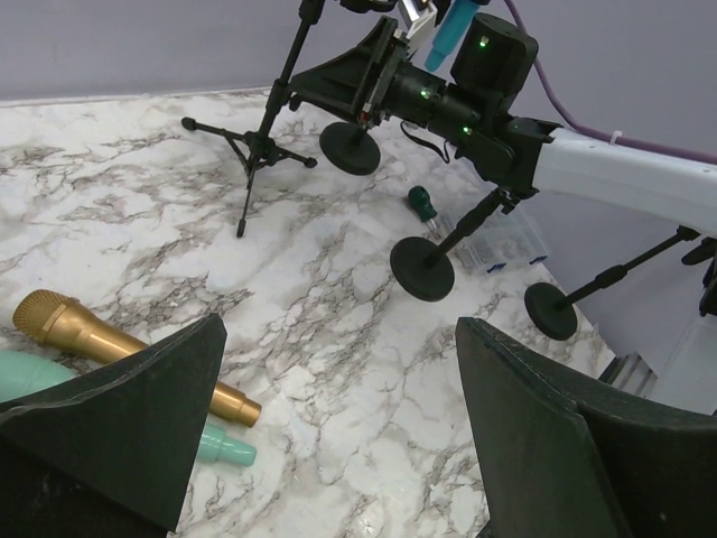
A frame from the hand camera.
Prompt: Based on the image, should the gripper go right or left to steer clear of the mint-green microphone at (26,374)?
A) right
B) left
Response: A)

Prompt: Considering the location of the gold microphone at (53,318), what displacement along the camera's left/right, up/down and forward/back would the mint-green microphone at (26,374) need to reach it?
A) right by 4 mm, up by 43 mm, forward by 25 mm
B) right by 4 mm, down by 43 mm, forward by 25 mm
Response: A)

